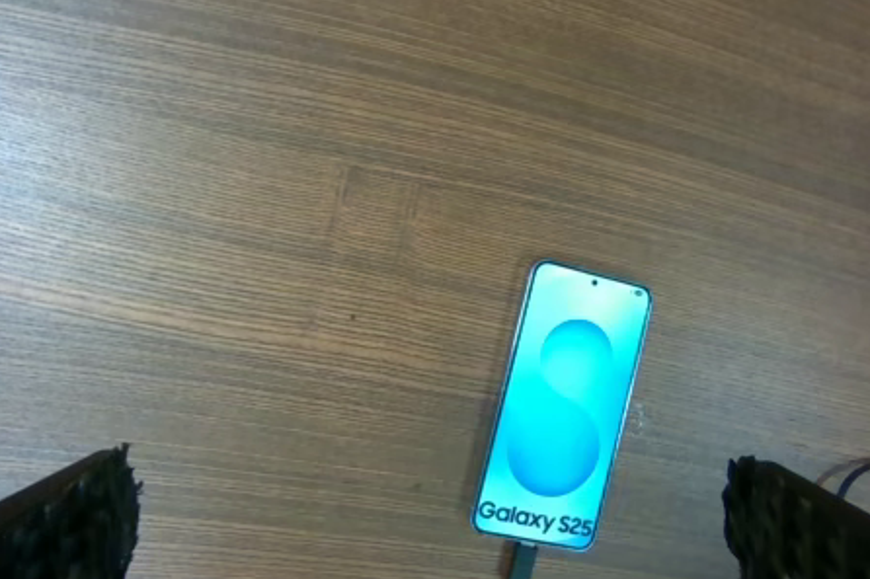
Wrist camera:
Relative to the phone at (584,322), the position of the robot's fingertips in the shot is lower.
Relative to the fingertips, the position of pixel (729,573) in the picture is lower.
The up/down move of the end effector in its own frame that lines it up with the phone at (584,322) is 0.102 m down.
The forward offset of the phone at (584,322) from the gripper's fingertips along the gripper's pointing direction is 0.218 m.
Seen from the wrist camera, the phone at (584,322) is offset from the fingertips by 0.075 m to the right.
